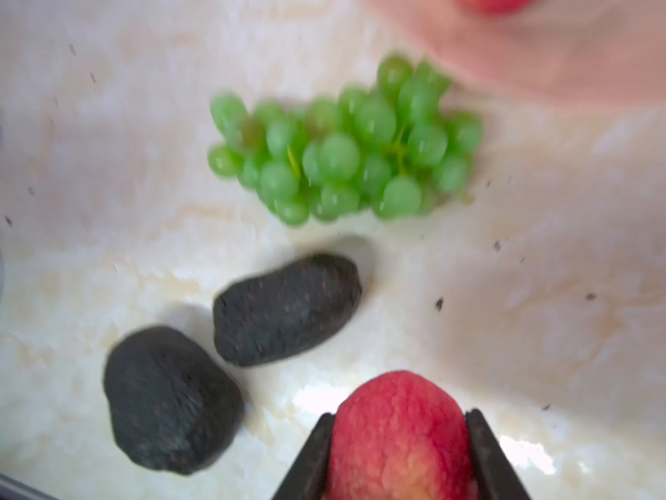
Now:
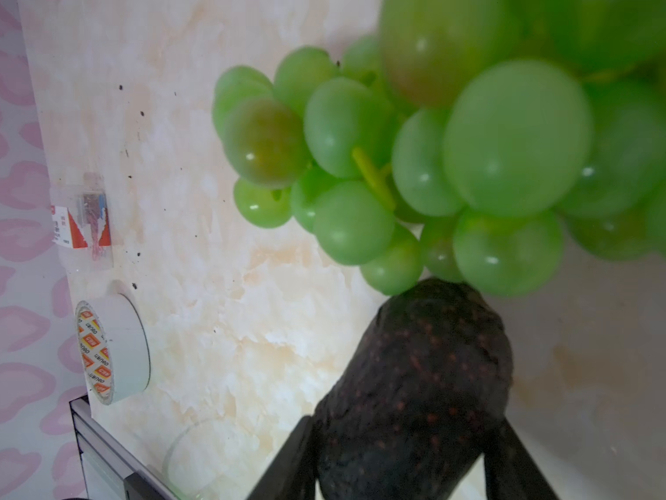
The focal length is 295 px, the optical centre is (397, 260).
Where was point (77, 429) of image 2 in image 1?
out of view
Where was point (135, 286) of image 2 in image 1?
[9, 221]
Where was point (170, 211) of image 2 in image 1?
[95, 161]
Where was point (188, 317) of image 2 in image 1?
[83, 255]
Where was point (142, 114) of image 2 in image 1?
[93, 78]
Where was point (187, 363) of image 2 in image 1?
[63, 299]
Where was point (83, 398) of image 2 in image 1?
out of view
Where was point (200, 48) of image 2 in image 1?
[177, 59]
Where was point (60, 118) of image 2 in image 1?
out of view
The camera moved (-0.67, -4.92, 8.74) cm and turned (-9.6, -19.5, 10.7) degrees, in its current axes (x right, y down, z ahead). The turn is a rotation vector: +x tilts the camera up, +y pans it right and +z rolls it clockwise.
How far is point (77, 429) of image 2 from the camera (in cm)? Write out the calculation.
Same point in image 1: out of view, so can't triangulate
Estimated depth ≈ 43.2 cm
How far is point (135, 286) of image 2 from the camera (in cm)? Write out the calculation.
Same point in image 1: (9, 221)
Lens distortion: small
With the camera's turn undone = (9, 221) rotated by (9.6, 19.5, -10.7) degrees = (196, 234)
Parallax in x = 196 - 135 = 61 px
Pixels from centre = 196 - 397 = -201 px
Depth = (focal length * move right - pixels from centre * move ahead) / parallax = (295 * (-0.67) - (-201) * 8.74) / 61 = (-197.65 - (-1756.74)) / 61 = 1559.09 / 61 = 25.6 cm
